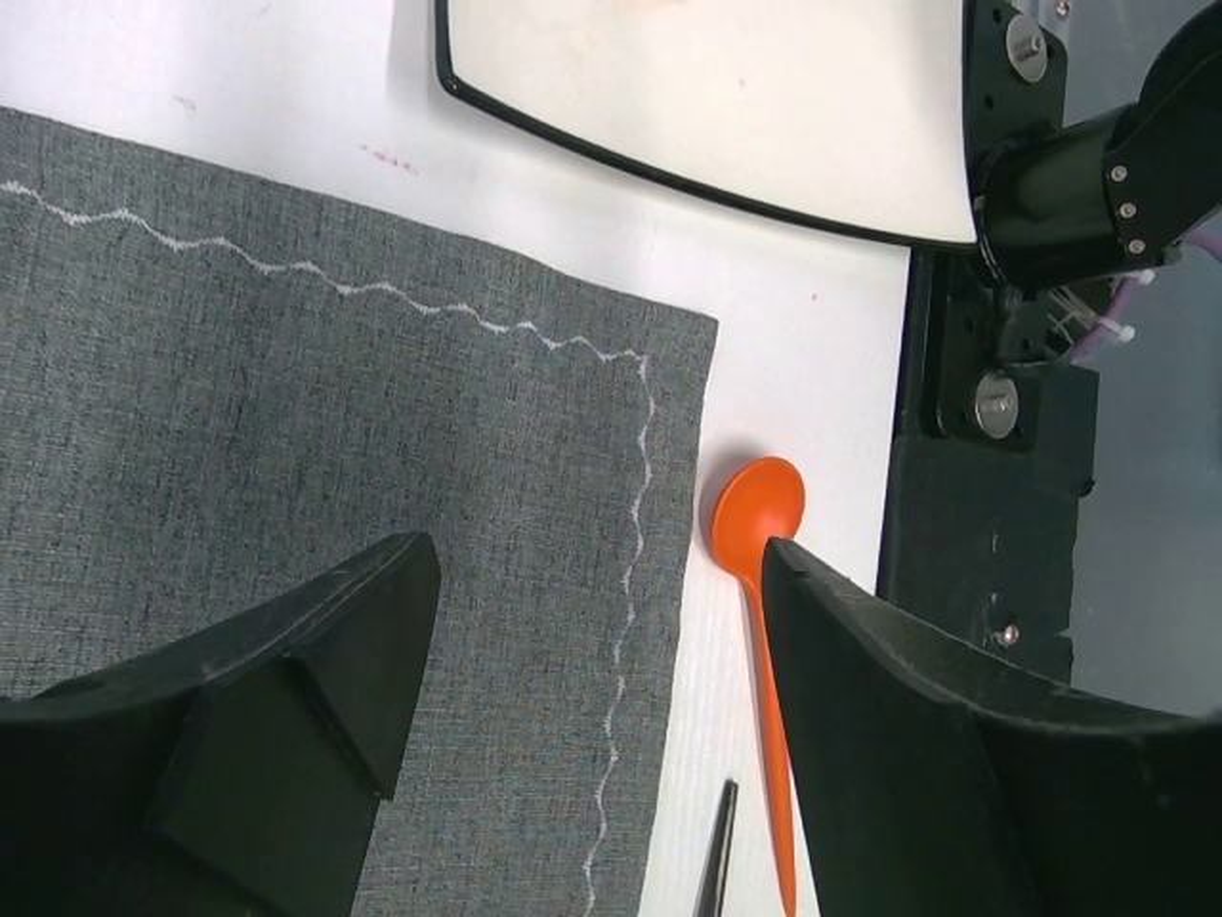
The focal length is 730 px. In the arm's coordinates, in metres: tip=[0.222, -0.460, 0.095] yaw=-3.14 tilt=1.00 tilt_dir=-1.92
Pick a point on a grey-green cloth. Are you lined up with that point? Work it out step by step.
Grey-green cloth: pixel (264, 377)
Where the gripper would land if it went straight down: (482, 528)
Gap right in the image ~ -0.061 m
Gap up in the image ~ 0.041 m
Image right, in the arm's axes = (cos(yaw), sin(yaw)) = (cos(-3.14), sin(-3.14)) = (-1.000, -0.002)
Image up, in the arm's axes = (-sin(yaw), cos(yaw)) = (0.002, -1.000)
Move = gap right * image right + gap up * image up = -0.061 * (-1.000, -0.002) + 0.041 * (0.002, -1.000) = (0.061, -0.041) m
New position = tip + move = (0.222, -0.460) + (0.061, -0.041) = (0.283, -0.501) m
Length of the move = sqrt(0.061**2 + (-0.041)**2) = 0.073 m
Lined up (within 0.02 m)? 0.073 >= 0.02, so no
